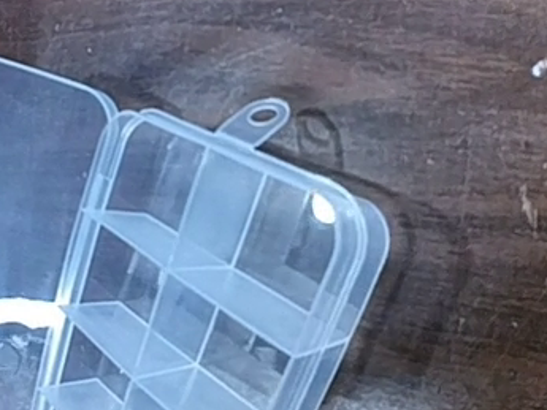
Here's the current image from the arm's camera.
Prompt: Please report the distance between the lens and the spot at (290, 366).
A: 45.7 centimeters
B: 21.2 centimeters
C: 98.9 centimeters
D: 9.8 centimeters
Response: D: 9.8 centimeters

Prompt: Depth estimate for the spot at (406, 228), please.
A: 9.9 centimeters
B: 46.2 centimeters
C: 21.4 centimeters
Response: A: 9.9 centimeters

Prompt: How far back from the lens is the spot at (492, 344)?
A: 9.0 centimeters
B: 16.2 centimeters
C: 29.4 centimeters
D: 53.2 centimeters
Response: A: 9.0 centimeters

